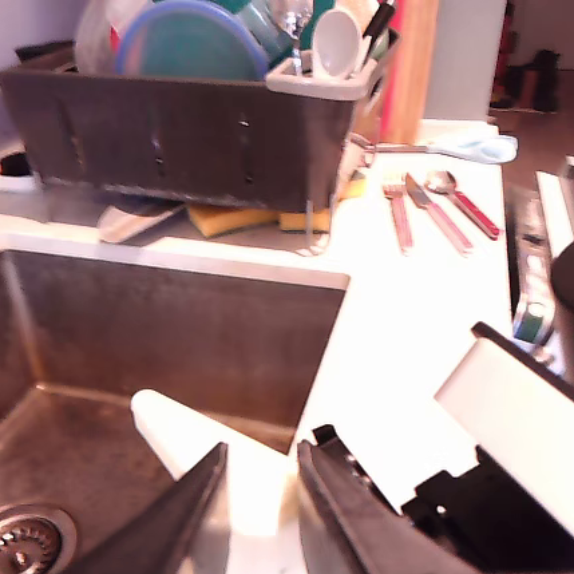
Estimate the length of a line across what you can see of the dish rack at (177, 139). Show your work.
Actual size ≈ 32.9 cm
Edge pixels: (22, 137), (352, 122)
Size in the image = √((352 - 22)² + (137 - 122)²) = 330 px
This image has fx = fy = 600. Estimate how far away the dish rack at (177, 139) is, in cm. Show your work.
Depth = focal length × actual size / size in the image = 600 × 32.9 / 330 = 59.8 cm
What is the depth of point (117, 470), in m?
0.656
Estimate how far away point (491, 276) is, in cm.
55.1
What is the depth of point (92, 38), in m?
0.658
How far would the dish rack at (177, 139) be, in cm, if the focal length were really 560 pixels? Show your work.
Depth = focal length × actual size / size in the image = 560 × 32.9 / 330 = 55.8 cm
